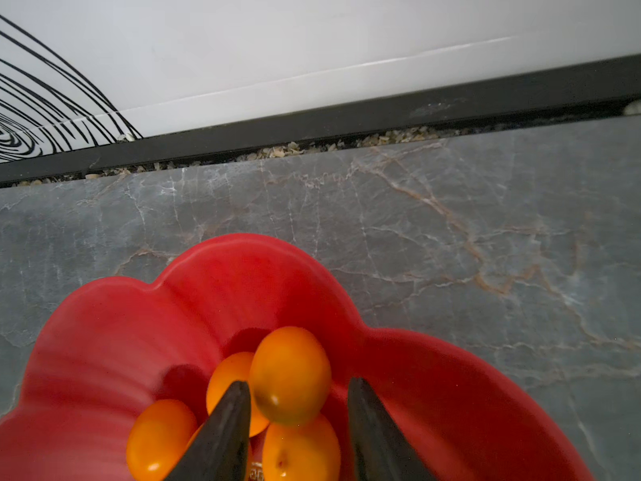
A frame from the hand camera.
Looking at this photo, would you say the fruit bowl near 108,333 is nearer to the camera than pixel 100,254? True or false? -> true
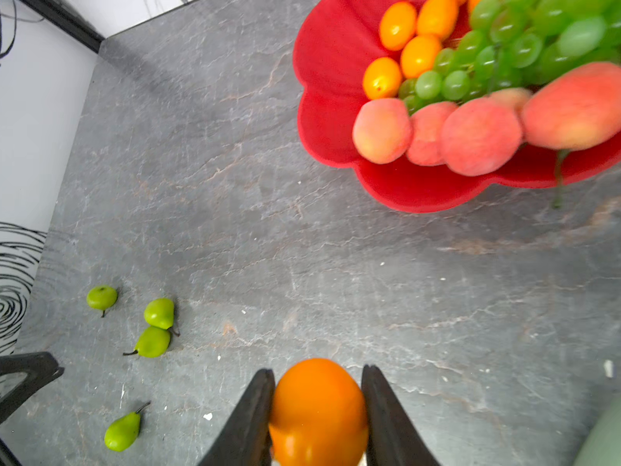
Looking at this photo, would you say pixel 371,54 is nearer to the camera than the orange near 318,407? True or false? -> false
